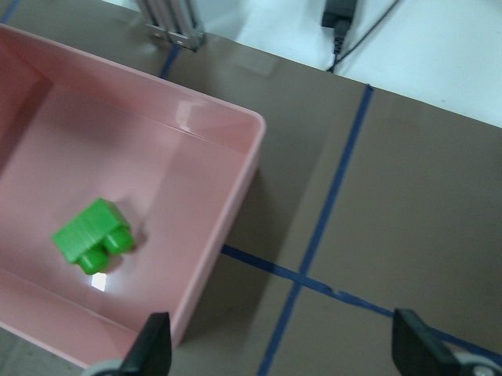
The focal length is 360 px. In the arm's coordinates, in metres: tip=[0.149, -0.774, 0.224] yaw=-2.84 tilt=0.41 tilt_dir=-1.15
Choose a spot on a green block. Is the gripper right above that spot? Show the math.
Green block: pixel (100, 230)
Going straight down, the gripper lands at: (278, 307)
Error right in the image ≈ -0.175 m
Error up in the image ≈ 0.076 m
Image right, in the arm's axes = (cos(yaw), sin(yaw)) = (cos(-2.84), sin(-2.84)) = (-0.955, -0.297)
Image up, in the arm's axes = (-sin(yaw), cos(yaw)) = (0.297, -0.955)
Move = error right * image right + error up * image up = -0.175 * (-0.955, -0.297) + 0.076 * (0.297, -0.955) = (0.190, -0.021) m
Target = tip + move = (0.149, -0.774) + (0.190, -0.021) = (0.339, -0.795) m
Length of the move = sqrt(0.190^2 + (-0.021)^2) = 0.191 m
Lined up (within 0.02 m)? 0.191 >= 0.02, so no
